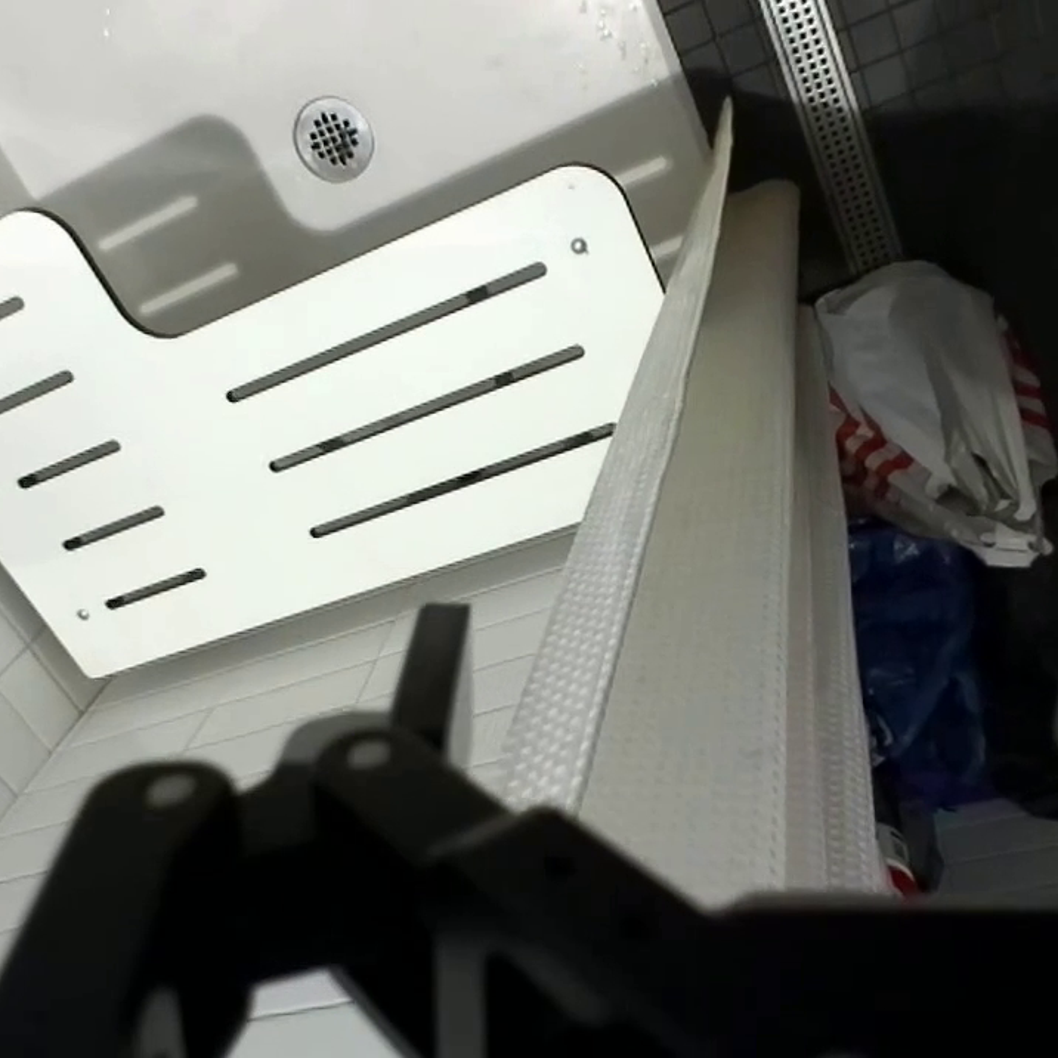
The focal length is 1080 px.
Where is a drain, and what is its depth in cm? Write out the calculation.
Pixel: (333, 139)
Edges: (303, 163), (362, 116)
Size in the image = √((362 − 303)² + (163 − 116)²) = 75 px
True size ≈ 11.2 cm
Distance = focal length × true size / size in the image = 1080 × 11.2 / 75 = 161.3 cm
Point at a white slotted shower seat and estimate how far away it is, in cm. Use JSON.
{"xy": [228, 424], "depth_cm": 121.3}
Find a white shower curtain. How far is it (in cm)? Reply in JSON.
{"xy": [692, 615], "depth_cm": 55.7}
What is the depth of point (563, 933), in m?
0.082
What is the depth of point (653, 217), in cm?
153.3
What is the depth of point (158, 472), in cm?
126.2
